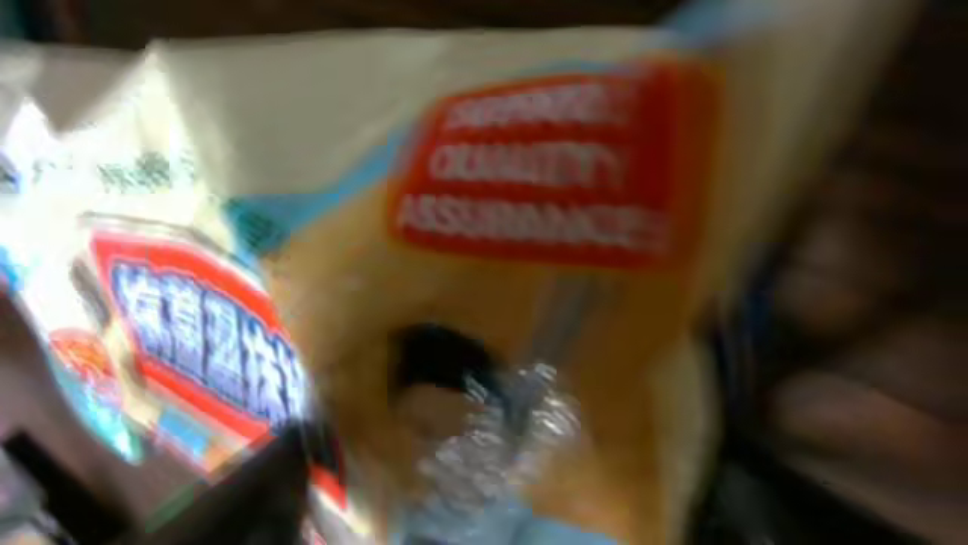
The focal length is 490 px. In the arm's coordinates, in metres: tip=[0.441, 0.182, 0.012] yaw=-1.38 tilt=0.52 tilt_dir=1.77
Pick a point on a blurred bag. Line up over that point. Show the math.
Blurred bag: pixel (499, 167)
Where the gripper would land: (478, 450)
Gap right in the image ~ 0.008 m
Gap up in the image ~ 0.058 m
Image right, in the arm's axes = (cos(yaw), sin(yaw)) = (cos(-1.38), sin(-1.38)) = (0.190, -0.982)
Image up, in the arm's axes = (-sin(yaw), cos(yaw)) = (0.982, 0.190)
Move = gap right * image right + gap up * image up = 0.008 * (0.190, -0.982) + 0.058 * (0.982, 0.190) = (0.058, 0.003) m
New position = tip + move = (0.441, 0.182) + (0.058, 0.003) = (0.499, 0.185) m
Distance to move = sqrt(0.058**2 + 0.003**2) = 0.058 m
Already lined up (within 0.02 m)? 0.058 >= 0.02, so no
